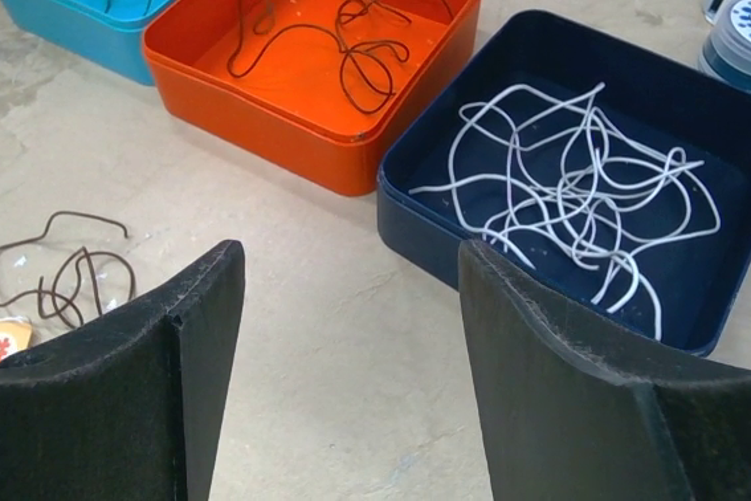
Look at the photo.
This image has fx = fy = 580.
1. For someone standing behind the camera and looking the same way, is the blue tray seen at 58,11 to their right or left?
Left.
2. To drag the blue tray seen at 58,11 toward the middle of the image, which side of it do you hold, right or left?
Right.
